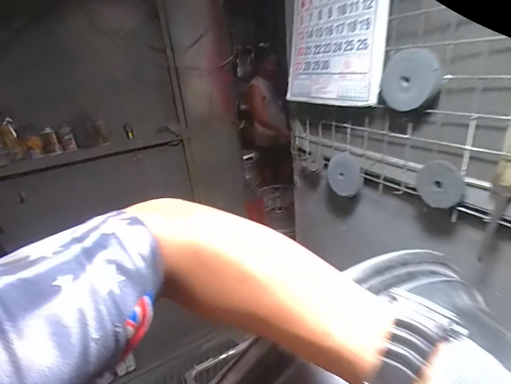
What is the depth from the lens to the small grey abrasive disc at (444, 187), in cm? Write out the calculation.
Opposite edges: (415, 185), (466, 185)
True size across the view ≈ 9.4 cm
Size in pixels = 466 - 415 = 51 px
Focal length ≈ 300 px
Distance from the camera = focal length * true size / size in pixels = 300 * 9.4 / 51 = 55.3 cm
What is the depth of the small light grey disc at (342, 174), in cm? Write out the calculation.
Opposite edges: (344, 151), (344, 197)
True size across the view ≈ 11.7 cm
Size in pixels = 197 - 151 = 46 px
Distance from the camera = focal length * true size / size in pixels = 300 * 11.7 / 46 = 76.3 cm
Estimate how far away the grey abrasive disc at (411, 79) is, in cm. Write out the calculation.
Opposite edges: (411, 48), (411, 111)
True size across the view ≈ 11.5 cm
Size in pixels = 111 - 48 = 63 px
Distance from the camera = focal length * true size / size in pixels = 300 * 11.5 / 63 = 54.8 cm
